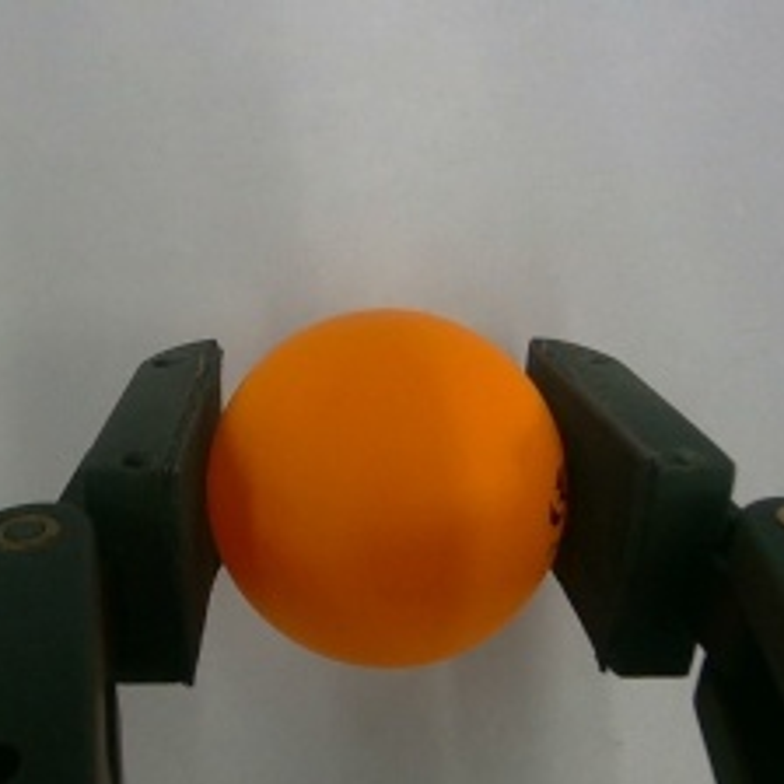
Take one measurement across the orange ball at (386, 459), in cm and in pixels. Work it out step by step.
Physical span ≈ 3.8 cm
Edges: (386, 313), (386, 663)
Span in the image = 663 - 313 = 350 px
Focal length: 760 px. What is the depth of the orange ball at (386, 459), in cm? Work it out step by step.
Distance = focal length · physical span / span in the image = 760 · 3.8 / 350 = 8.3 cm
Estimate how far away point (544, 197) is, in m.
0.115
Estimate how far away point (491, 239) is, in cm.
11.5
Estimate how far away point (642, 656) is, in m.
0.077
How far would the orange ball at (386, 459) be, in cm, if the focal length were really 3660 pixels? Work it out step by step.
Distance = focal length · physical span / span in the image = 3660 · 3.8 / 350 = 39.7 cm
